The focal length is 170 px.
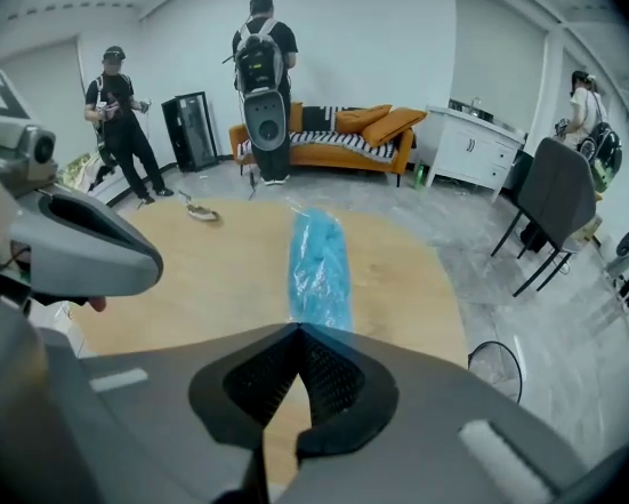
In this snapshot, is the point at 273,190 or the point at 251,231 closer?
the point at 251,231

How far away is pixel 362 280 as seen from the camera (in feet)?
0.95

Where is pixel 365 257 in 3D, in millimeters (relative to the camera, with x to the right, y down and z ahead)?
(98, 11, 324)

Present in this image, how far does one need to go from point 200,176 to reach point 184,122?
2.463ft

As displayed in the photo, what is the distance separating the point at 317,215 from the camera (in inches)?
5.76

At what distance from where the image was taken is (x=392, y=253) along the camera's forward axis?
0.33m

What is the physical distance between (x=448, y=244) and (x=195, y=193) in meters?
2.22

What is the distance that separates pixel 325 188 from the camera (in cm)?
146.6

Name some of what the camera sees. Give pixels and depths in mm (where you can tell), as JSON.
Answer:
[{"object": "dark chair", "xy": [555, 207]}, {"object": "orange sofa", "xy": [333, 138], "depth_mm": 1360}, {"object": "wrapper", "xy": [319, 260], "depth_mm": 132}]

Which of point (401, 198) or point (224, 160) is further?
point (224, 160)

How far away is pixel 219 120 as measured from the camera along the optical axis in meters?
1.76

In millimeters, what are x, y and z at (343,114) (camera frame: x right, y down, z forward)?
(269, -1185, 1242)

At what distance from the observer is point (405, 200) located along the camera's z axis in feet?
4.43

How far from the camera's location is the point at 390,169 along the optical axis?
1.36m

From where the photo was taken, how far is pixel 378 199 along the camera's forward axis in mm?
1344

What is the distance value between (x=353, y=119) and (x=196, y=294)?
1.66 meters

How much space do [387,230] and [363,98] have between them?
192.3 cm

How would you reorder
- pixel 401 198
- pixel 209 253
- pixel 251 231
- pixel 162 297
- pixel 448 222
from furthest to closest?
pixel 401 198 > pixel 448 222 > pixel 251 231 > pixel 209 253 > pixel 162 297
